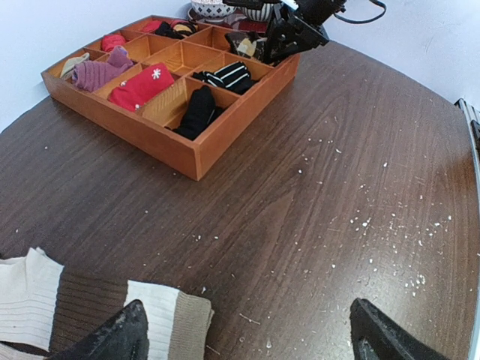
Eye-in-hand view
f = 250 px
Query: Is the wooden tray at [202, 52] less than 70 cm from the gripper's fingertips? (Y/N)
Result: Y
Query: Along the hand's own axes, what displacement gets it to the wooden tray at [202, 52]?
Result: left: 7.4 cm, up: 12.9 cm, forward: 33.5 cm
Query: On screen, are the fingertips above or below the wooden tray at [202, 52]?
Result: below
